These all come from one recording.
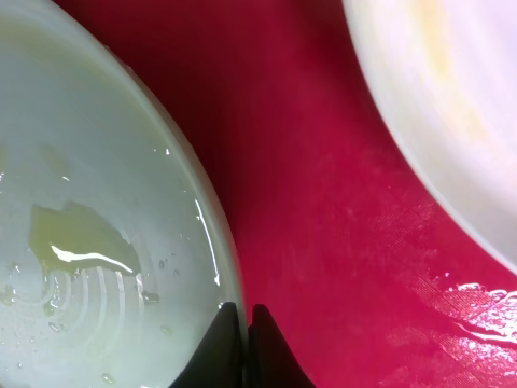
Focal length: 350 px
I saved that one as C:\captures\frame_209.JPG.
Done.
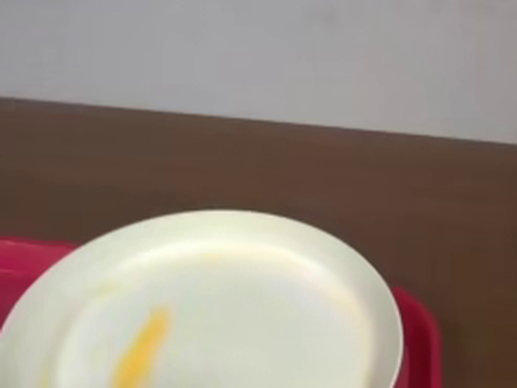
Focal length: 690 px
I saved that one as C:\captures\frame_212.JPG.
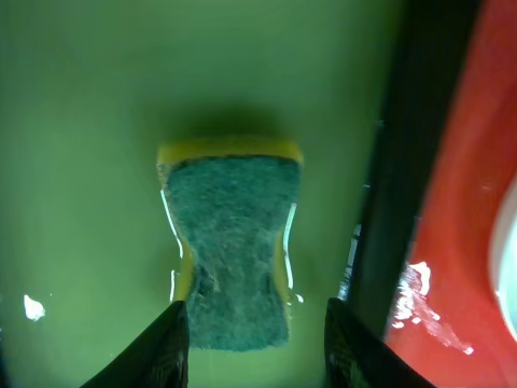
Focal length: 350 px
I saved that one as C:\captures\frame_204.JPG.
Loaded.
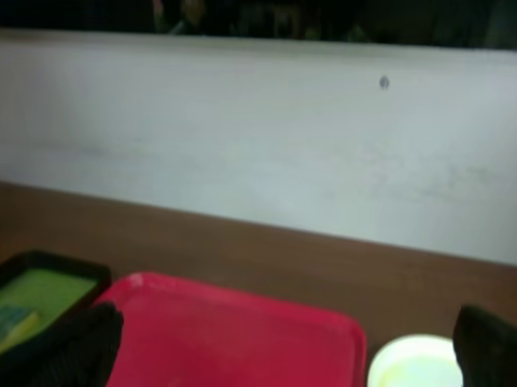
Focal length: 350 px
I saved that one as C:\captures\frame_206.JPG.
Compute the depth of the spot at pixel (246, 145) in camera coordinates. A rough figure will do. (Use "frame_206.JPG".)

74 cm

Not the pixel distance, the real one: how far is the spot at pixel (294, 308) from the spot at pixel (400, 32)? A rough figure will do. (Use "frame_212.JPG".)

29 cm

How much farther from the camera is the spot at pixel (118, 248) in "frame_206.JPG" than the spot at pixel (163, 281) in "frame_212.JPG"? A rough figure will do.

33 cm

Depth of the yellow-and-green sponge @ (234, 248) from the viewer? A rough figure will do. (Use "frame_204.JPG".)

14 cm

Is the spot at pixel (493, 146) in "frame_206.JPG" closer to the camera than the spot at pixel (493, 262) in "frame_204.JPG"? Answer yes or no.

no

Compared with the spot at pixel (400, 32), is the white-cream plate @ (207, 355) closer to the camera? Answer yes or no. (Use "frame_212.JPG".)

yes

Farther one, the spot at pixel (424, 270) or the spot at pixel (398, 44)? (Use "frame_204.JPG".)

the spot at pixel (424, 270)

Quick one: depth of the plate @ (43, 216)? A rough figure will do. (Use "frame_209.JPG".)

11 cm

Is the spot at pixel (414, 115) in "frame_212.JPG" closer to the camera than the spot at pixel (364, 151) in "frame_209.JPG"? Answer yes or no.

no

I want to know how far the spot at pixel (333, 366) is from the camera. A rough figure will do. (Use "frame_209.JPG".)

12 cm

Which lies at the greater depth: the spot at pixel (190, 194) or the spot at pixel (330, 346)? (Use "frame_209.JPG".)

the spot at pixel (330, 346)

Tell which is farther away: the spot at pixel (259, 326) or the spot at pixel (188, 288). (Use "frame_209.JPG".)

the spot at pixel (188, 288)

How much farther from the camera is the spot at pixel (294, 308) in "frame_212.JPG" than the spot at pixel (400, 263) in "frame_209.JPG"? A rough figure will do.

26 cm

